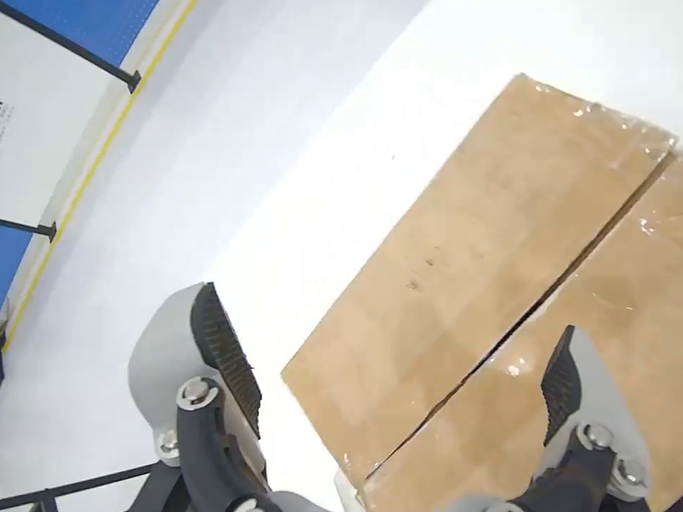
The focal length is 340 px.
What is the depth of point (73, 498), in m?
1.994
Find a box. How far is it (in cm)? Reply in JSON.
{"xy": [536, 263], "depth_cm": 21.8}
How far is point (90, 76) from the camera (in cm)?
205.1
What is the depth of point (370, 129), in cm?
49.5
